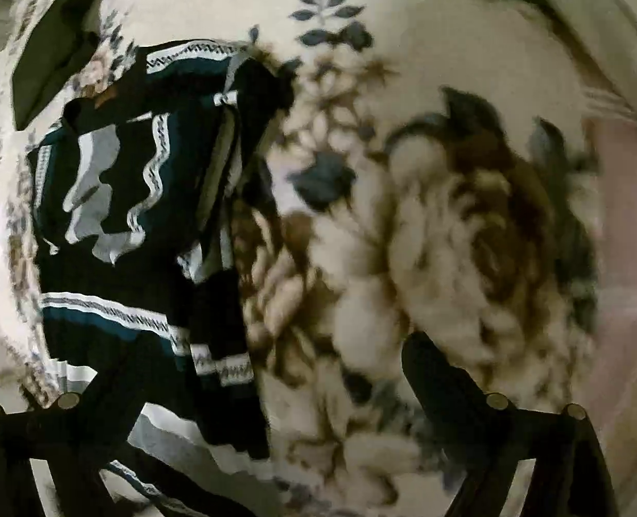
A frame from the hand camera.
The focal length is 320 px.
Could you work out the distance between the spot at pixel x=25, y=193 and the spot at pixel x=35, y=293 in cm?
20.3 centimeters
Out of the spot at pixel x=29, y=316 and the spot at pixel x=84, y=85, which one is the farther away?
the spot at pixel x=29, y=316
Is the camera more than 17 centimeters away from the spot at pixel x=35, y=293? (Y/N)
Y
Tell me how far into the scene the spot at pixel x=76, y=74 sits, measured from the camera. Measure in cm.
32.9 centimeters
